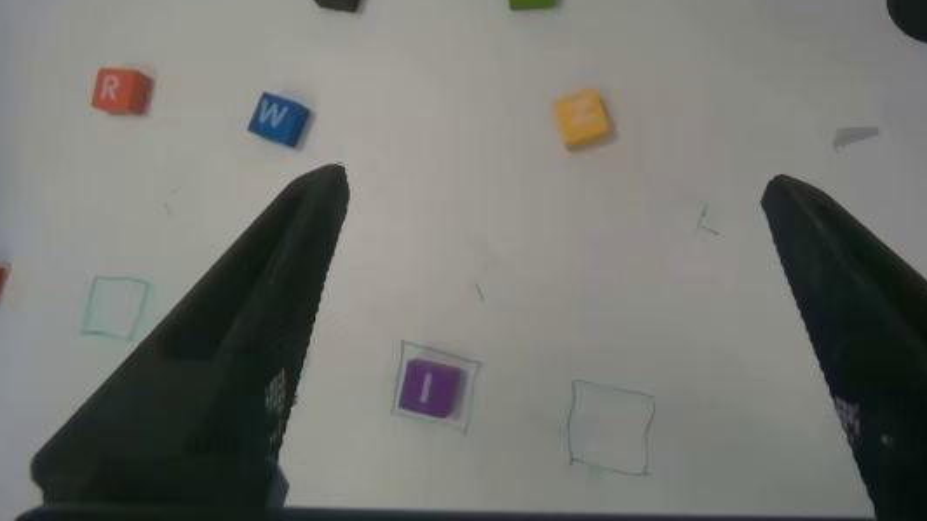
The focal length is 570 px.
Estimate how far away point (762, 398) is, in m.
0.332
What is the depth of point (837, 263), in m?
0.096
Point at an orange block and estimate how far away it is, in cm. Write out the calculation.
Location: (122, 87)
Edge pixels: (117, 114), (126, 69)
Size in the image = sqrt((126 - 117)**2 + (114 - 69)**2) = 46 px
Physical size ~ 3.2 cm
Distance from the camera = focal length * physical size / size in the image = 570 * 3.2 / 46 = 39.7 cm
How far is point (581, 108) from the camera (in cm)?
35.4
